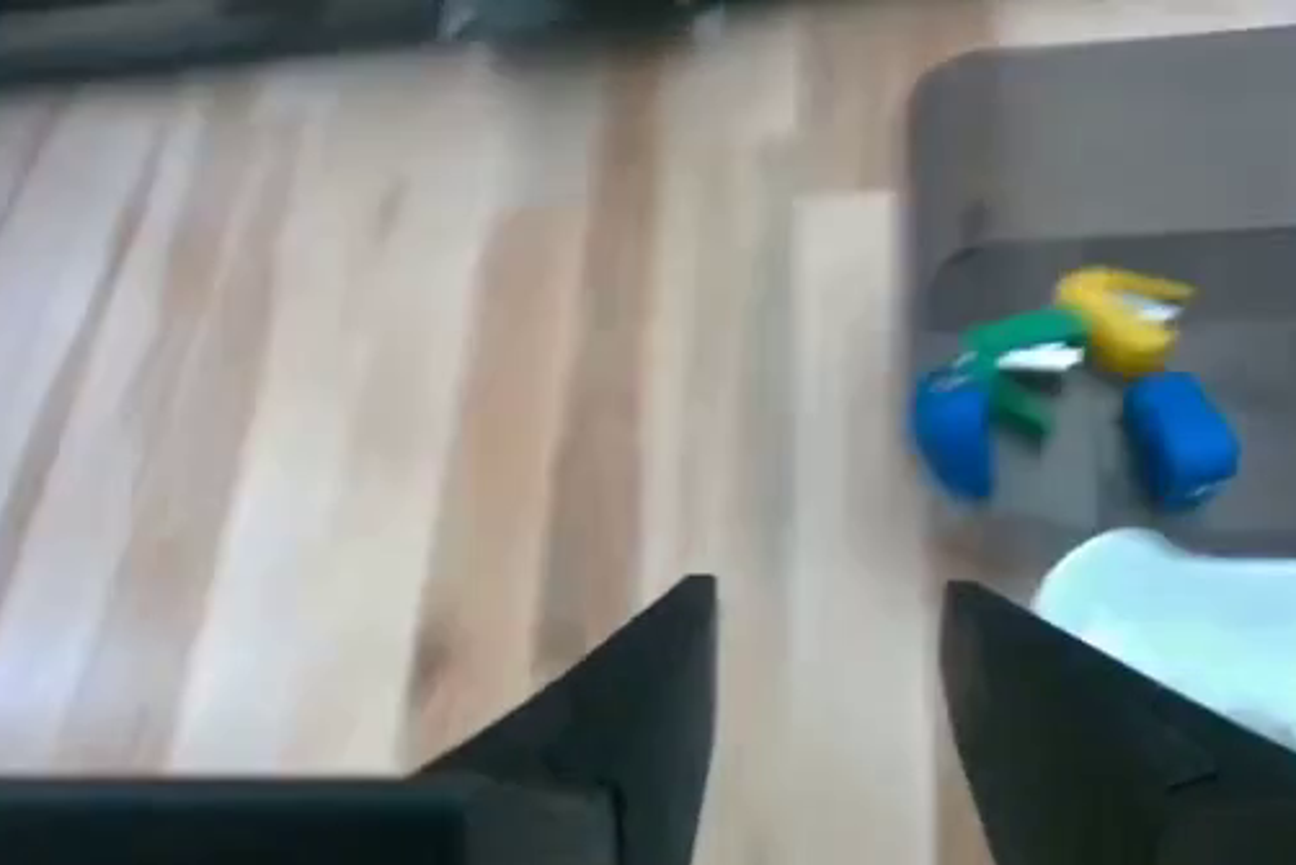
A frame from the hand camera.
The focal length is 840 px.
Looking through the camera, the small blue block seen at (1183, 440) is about 24.2 cm away.
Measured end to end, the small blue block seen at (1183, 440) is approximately 4.1 cm.
